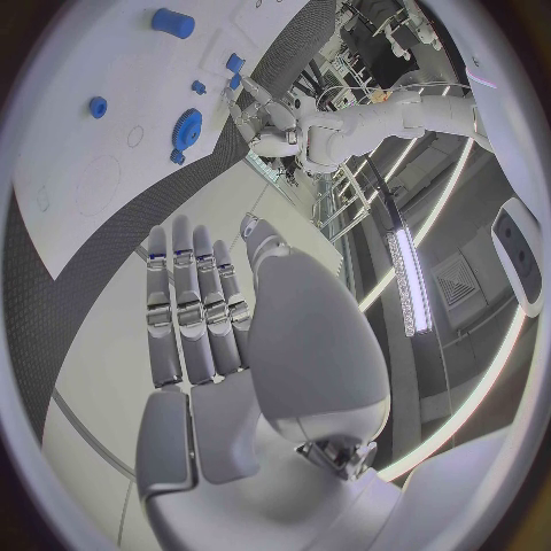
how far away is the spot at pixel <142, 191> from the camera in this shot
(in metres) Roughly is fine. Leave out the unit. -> 0.2
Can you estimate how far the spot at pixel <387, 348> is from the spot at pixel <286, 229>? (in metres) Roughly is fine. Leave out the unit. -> 2.2
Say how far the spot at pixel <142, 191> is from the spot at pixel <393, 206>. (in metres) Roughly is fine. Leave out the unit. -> 0.9
